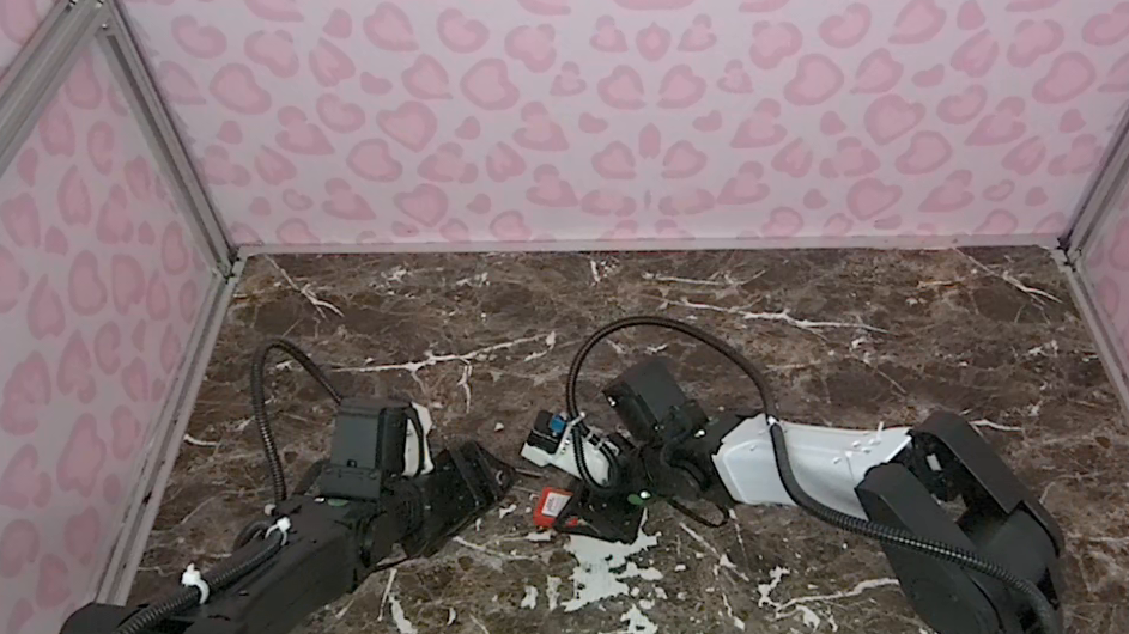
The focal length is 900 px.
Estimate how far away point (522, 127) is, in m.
1.119
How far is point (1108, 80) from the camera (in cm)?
107.3
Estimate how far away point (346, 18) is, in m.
1.007
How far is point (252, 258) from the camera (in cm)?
123.6
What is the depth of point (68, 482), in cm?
94.8
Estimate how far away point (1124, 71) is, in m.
1.065
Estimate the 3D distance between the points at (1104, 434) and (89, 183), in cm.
117.6
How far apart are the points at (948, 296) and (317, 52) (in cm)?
84.5
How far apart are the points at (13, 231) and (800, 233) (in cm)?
93.3
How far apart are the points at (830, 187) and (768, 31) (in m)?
0.255
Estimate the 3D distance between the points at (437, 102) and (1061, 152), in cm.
80.1
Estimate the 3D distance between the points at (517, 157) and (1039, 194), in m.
0.705
